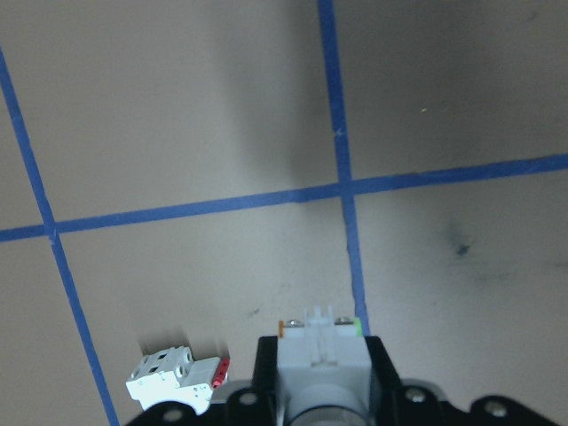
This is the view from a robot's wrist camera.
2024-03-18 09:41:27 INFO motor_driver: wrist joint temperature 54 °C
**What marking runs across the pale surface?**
a grid of blue lines

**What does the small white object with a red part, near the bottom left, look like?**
a circuit breaker or similar electrical part

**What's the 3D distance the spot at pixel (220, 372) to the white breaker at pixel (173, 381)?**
0.036 m

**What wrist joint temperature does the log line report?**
54 °C

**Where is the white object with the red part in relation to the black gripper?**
It is next to the gripper, on its left side.

